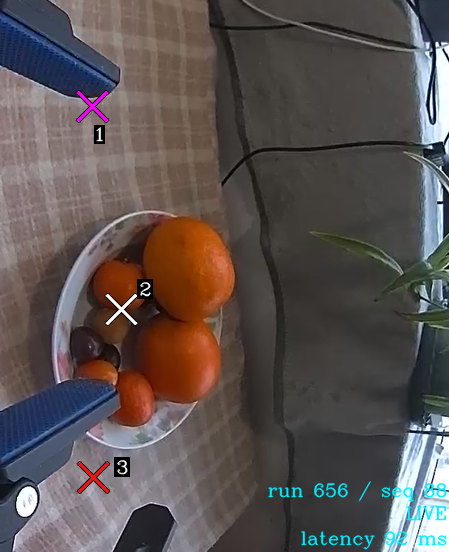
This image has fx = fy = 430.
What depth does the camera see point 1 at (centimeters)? 28.3 cm
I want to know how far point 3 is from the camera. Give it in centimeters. 31.1 cm
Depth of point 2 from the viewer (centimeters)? 29.0 cm
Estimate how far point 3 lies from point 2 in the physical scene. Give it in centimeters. 14.5 cm
